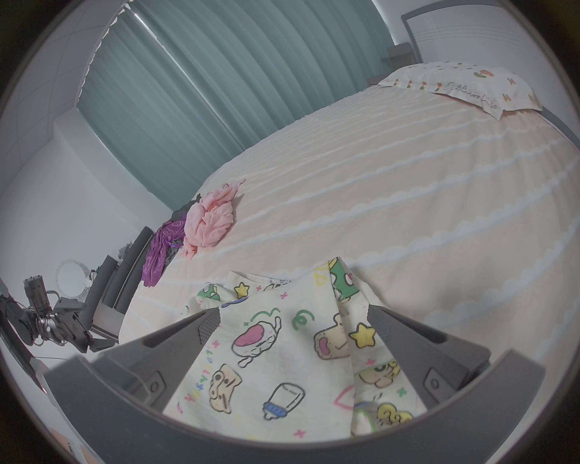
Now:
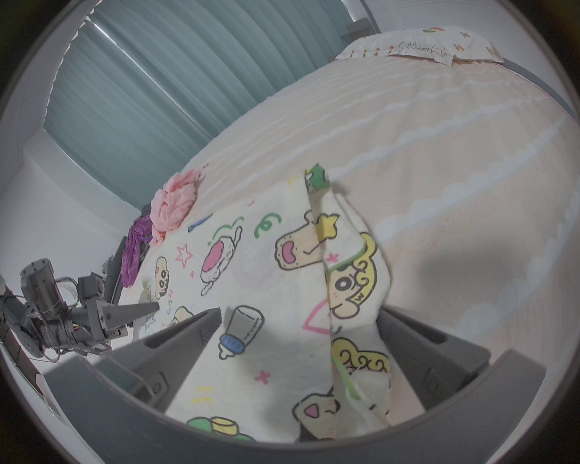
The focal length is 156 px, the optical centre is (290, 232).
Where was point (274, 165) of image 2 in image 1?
[330, 218]
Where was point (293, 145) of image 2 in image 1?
[349, 198]
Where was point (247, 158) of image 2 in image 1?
[295, 194]
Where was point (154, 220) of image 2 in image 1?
[188, 234]
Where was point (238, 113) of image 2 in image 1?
[274, 124]
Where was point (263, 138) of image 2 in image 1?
[311, 174]
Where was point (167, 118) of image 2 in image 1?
[204, 121]
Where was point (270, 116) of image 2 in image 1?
[315, 144]
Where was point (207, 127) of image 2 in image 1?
[242, 135]
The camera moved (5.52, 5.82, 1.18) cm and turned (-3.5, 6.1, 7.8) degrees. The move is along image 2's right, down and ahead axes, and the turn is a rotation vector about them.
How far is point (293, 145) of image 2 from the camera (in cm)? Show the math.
Match in image 1: (349, 198)
Lens distortion: too large to triangulate
Depth ≈ 22.7 cm
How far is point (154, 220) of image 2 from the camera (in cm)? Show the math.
Match in image 1: (188, 234)
Lens distortion: too large to triangulate
Depth ≈ 35.7 cm
